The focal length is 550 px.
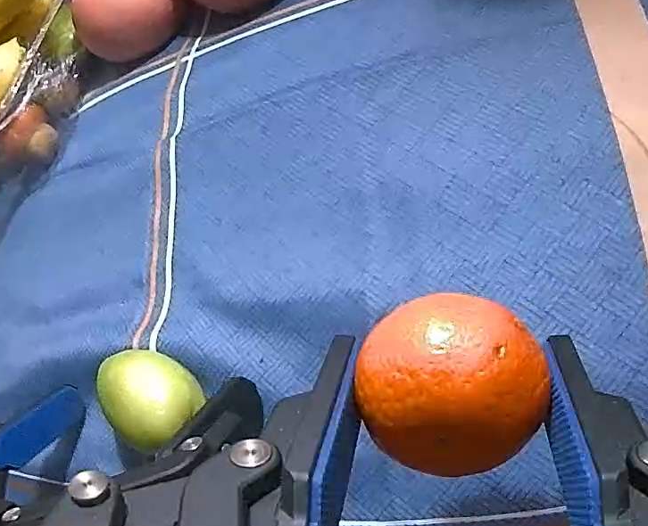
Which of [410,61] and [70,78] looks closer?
[410,61]

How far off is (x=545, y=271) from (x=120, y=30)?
0.252 m

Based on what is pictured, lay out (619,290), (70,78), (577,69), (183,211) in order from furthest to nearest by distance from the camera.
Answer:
1. (70,78)
2. (183,211)
3. (577,69)
4. (619,290)

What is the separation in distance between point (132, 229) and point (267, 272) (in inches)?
3.50

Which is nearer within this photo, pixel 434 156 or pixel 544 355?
pixel 544 355

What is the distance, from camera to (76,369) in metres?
0.249

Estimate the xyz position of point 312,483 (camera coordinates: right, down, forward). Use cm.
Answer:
(-0.3, 3.4, 7.9)

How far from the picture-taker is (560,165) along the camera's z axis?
0.545 feet

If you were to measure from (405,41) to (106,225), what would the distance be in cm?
17.3

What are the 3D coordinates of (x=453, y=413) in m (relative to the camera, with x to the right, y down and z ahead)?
(0.023, 0.028, 0.098)

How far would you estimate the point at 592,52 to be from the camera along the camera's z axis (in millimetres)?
171

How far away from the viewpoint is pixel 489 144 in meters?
0.181

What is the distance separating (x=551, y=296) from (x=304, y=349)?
8.7 cm

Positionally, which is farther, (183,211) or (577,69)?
(183,211)

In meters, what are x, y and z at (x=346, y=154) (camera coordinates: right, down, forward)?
(0.008, -0.042, 0.209)

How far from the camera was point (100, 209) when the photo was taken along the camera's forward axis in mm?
275

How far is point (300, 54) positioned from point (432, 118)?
3.11 inches

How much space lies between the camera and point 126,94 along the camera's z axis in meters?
0.294

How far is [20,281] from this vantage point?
0.296 meters

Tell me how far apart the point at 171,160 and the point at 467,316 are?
19.3 centimetres

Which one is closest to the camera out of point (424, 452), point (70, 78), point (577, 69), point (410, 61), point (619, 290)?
point (424, 452)

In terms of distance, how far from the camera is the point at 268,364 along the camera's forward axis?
20.0 centimetres

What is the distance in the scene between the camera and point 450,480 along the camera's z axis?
0.160 m
